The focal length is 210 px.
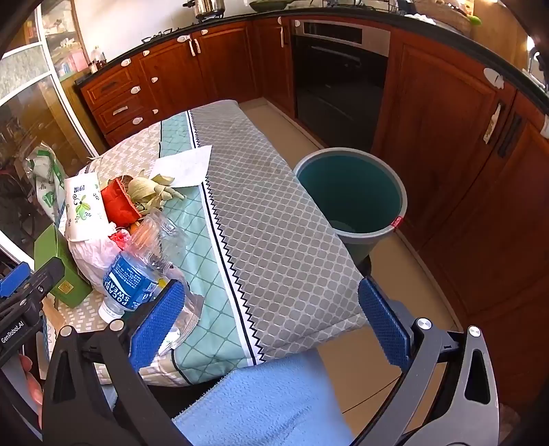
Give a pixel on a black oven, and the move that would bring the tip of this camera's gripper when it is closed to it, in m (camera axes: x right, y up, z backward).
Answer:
[340, 79], offset (0.259, 0.572, -0.509)

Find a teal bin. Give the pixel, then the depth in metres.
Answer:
[353, 199], 0.516 metres

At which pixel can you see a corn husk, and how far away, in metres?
(154, 192), 0.285 metres

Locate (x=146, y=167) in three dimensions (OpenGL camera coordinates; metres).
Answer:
(-0.270, 0.115, -0.390)

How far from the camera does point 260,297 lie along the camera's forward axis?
0.222 m

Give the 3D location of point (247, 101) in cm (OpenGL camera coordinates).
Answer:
(-18.4, 91.4, -142.9)

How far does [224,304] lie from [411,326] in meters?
0.197

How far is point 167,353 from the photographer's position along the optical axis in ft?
0.587

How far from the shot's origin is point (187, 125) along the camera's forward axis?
471 millimetres

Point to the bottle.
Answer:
[137,274]

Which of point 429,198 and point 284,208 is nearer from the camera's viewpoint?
point 284,208

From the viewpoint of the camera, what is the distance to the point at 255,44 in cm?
104.4

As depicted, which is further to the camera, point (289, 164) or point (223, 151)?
point (289, 164)

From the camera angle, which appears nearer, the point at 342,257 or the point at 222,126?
the point at 342,257

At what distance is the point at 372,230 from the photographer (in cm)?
49.5

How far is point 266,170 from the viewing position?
0.338 meters

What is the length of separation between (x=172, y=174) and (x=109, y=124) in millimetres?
1314

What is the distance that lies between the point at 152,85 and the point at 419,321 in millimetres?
1583

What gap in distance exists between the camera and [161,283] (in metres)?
0.230

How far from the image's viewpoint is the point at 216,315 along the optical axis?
21.1cm

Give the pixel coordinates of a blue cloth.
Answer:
[268,405]

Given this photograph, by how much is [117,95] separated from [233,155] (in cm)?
131.6
